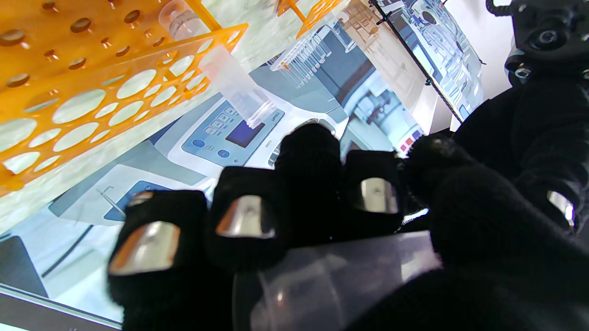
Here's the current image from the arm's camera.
farther of the point at (405,38) and the orange perforated plastic rack at (83,91) ... point at (405,38)
camera depth of the point at (30,302) (centimetres) ... 41.3
the point at (87,259) or the point at (483,44) in front ... point at (87,259)
